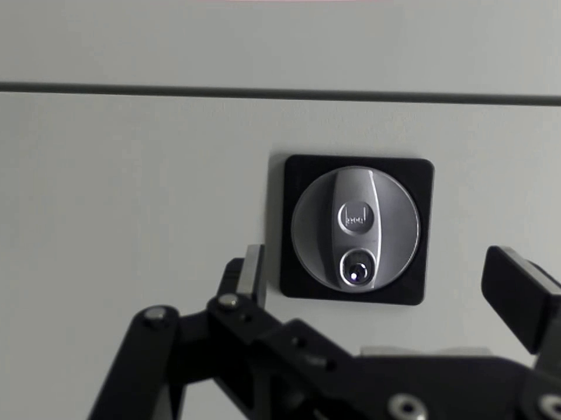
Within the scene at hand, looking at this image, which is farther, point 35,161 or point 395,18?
point 35,161

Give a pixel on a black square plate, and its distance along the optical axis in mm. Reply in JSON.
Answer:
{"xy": [410, 295], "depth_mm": 234}

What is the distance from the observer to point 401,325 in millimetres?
242

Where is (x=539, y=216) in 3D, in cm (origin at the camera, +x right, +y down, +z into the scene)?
(15.1, 0.4, 22.9)

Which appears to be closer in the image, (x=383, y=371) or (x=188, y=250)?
(x=383, y=371)

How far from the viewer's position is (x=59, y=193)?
10.12 inches

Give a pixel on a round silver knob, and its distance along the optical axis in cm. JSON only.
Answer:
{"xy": [317, 227], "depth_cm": 23.4}

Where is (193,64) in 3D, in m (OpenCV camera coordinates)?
(-0.053, -0.090, 0.247)

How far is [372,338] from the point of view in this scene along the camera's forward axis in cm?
24.5

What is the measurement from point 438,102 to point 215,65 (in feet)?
0.45

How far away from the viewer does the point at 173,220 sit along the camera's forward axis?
0.817 feet

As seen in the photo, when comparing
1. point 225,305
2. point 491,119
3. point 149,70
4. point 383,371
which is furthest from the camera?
point 149,70

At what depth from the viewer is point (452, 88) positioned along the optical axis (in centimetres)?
23.1

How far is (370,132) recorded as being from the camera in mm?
233

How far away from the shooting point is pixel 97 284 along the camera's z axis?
0.846 ft

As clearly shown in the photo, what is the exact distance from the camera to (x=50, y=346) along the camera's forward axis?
0.870 ft

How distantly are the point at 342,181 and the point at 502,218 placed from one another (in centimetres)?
9.8

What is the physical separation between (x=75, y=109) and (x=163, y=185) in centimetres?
7.3

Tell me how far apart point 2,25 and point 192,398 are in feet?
0.87
